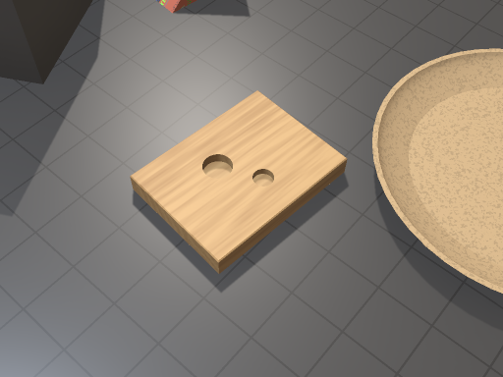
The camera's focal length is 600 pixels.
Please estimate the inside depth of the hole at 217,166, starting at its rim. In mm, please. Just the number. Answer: 5
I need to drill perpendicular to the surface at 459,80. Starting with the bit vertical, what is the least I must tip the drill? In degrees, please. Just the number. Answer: 26
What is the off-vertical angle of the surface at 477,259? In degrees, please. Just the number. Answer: 67
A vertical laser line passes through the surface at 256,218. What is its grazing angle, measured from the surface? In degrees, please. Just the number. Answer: 90
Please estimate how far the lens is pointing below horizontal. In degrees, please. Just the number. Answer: 54
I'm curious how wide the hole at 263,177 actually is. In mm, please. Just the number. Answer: 9
